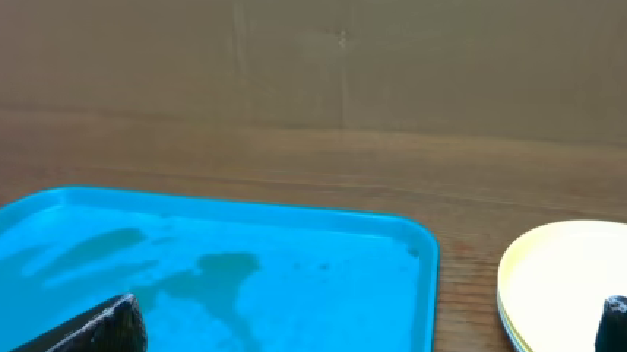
the tray near (x=287, y=292) lateral side = Left
